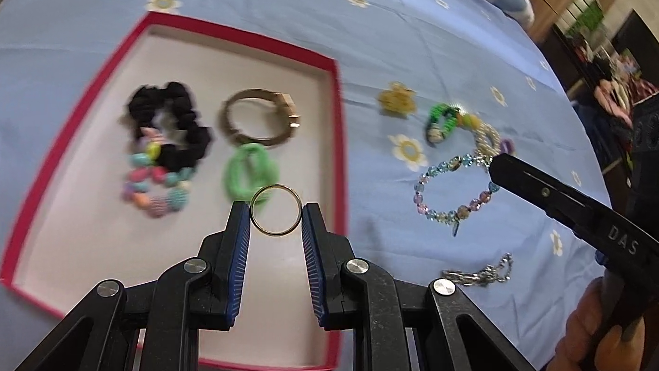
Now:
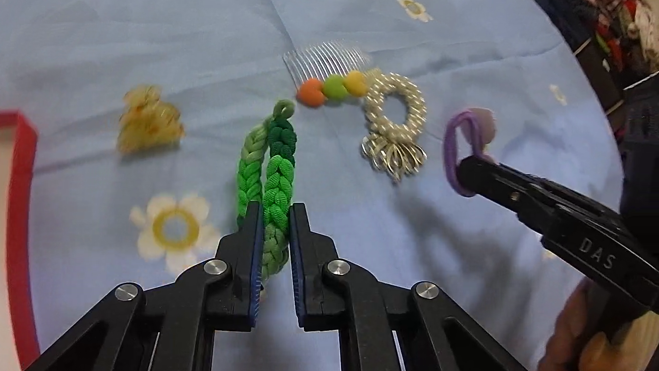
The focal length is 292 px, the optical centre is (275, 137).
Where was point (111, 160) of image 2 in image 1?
[375, 110]
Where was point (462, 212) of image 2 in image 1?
[514, 201]
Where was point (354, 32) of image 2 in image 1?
[471, 98]
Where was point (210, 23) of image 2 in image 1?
[410, 66]
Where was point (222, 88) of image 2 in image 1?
[421, 100]
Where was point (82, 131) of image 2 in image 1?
[356, 89]
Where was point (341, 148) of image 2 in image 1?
[467, 147]
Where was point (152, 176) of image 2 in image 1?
[396, 124]
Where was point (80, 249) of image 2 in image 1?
[361, 144]
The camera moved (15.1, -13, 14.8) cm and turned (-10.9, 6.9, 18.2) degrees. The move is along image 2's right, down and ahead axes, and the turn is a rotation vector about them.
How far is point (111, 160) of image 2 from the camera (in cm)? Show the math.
In image 1: (375, 110)
Lens distortion: too large to triangulate
Estimated depth ≈ 15.7 cm
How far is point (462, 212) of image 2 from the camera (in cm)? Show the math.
In image 1: (514, 201)
Lens distortion: too large to triangulate
Estimated depth ≈ 18.4 cm
